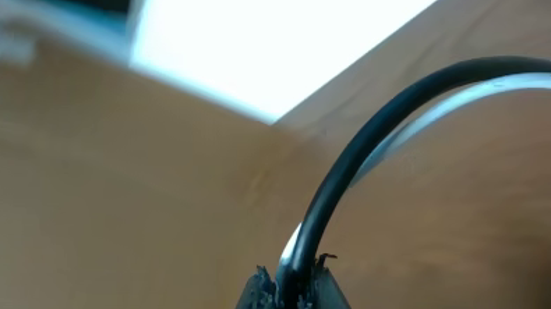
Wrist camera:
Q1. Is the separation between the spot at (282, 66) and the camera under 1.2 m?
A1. yes

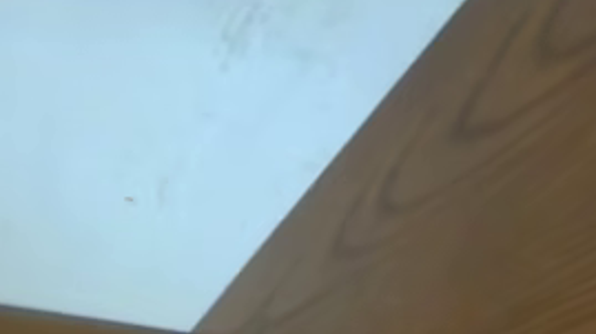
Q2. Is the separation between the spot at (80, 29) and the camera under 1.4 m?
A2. yes

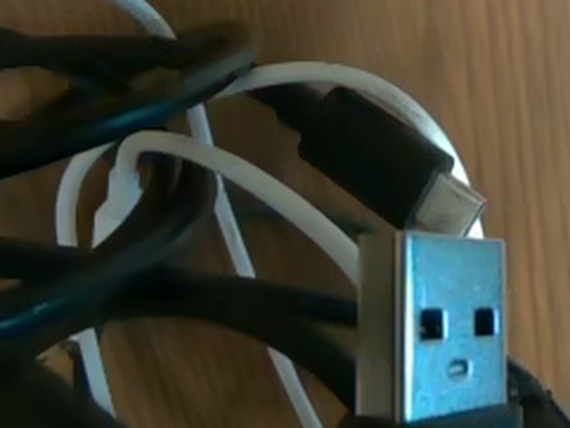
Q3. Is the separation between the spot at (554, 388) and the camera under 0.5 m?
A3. yes

